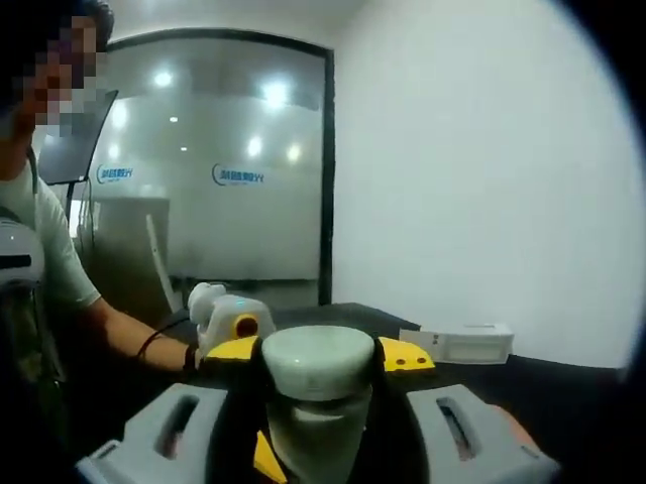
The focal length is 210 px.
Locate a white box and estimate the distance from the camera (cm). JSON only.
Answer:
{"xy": [459, 345], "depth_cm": 30.2}

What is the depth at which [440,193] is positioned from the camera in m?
0.495

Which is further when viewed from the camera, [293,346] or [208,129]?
[208,129]

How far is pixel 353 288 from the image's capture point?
86.1 centimetres

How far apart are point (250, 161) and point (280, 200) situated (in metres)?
0.229

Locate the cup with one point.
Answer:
(308, 434)

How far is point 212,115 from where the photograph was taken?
80.3cm

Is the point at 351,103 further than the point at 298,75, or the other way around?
the point at 298,75

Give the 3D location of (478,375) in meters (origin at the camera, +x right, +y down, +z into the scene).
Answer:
(0.280, 0.239, 0.241)

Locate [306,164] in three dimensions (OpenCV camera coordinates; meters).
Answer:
(-0.073, -0.378, 1.009)

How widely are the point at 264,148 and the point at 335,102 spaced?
502mm

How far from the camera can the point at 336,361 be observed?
78mm

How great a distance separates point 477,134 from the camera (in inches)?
14.51

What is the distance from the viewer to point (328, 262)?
103.2cm

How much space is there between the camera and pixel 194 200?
0.797 meters

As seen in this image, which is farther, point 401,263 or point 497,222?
point 401,263

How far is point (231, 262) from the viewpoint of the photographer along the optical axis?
2.875 ft

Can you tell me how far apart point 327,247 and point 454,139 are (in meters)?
0.743

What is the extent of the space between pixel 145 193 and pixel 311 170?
811 mm
